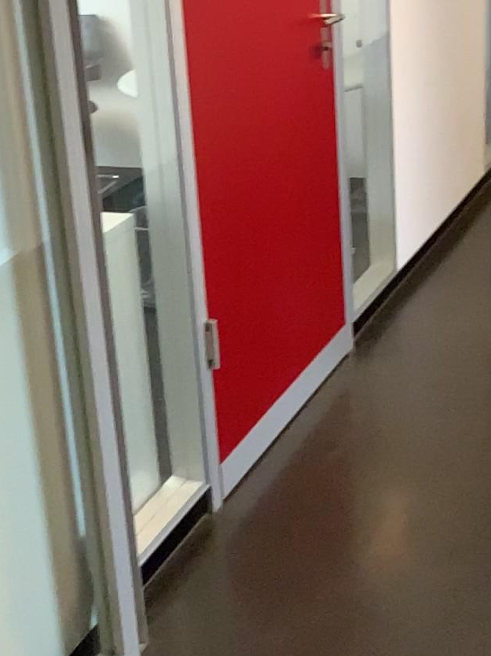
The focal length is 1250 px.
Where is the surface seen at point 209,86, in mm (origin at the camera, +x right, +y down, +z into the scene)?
(-83, -566, 2910)

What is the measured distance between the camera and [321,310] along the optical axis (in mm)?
3758

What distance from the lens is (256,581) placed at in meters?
2.80

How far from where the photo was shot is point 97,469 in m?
2.32

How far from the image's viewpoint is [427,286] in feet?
14.4

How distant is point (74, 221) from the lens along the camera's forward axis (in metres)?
2.17

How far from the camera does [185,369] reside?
2.97 metres

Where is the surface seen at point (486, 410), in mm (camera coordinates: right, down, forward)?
(656, 222, 3495)

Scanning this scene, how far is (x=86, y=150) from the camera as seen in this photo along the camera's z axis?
86.7 inches

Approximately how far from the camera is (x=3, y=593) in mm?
2279

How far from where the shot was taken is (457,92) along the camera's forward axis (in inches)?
197
